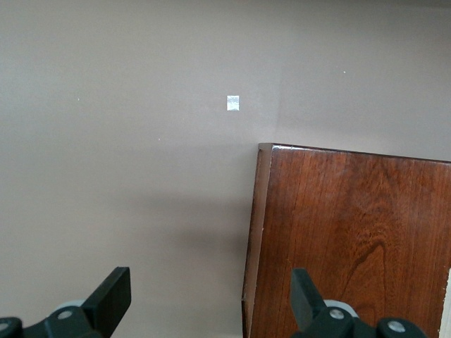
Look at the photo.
> How far is it from the fingertips to the box at (352, 232)?
Options: 0.261 m | 0.548 m
0.261 m
